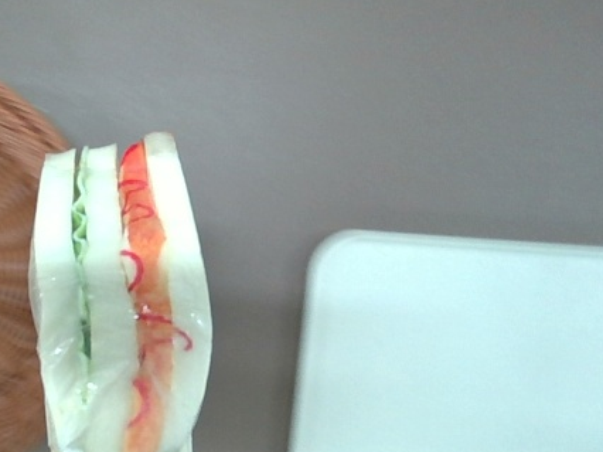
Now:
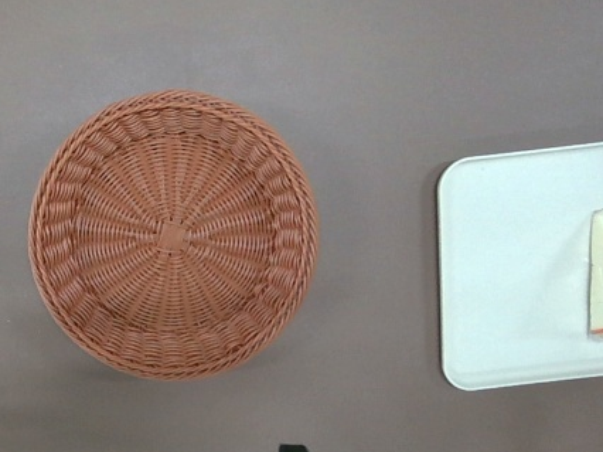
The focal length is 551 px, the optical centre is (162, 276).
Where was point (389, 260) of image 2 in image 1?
[225, 356]
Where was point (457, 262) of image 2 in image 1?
[318, 377]
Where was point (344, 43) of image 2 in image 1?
[203, 40]
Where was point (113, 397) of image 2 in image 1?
out of view
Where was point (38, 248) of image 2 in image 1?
out of view
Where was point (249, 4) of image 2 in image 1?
out of view
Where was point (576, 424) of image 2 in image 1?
out of view
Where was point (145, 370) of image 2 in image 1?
out of view
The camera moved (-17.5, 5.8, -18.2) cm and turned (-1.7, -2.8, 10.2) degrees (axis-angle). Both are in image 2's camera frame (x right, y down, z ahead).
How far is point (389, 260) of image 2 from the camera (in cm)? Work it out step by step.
Same point in image 1: (225, 356)
Lens distortion: small
Corrected for the turn = (225, 356) rotated by (1.7, 2.8, -10.2) degrees = (264, 325)
Disparity in x = 264 - 389 = -125 px
Pixels from centre = 264 - 162 = 102 px
Depth = (focal length * move right - pixels from centre * move ahead) / disparity = (551 * (-17.5) - 102 * (-18.2)) / (-125) = (-9642.5 - (-1856.4)) / (-125) = -7786.1 / (-125) = 62.3 cm
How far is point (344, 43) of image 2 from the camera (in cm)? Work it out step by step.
Same point in image 1: (203, 40)
Lens distortion: small
Corrected for the turn = (203, 40) rotated by (1.7, 2.8, -10.2) degrees = (186, 14)
Disparity in x = 186 - 344 = -158 px
Pixels from centre = 186 - 162 = 24 px
Depth = (focal length * move right - pixels from centre * move ahead) / disparity = (551 * (-17.5) - 24 * (-18.2)) / (-158) = (-9642.5 - (-436.8)) / (-158) = -9205.7 / (-158) = 58.3 cm
